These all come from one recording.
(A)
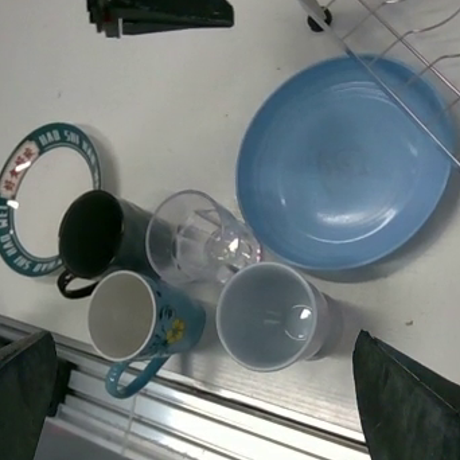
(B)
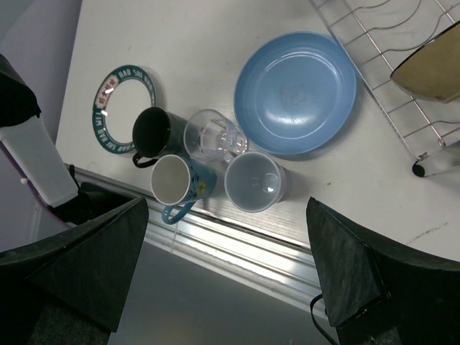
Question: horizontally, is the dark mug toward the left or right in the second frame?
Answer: left

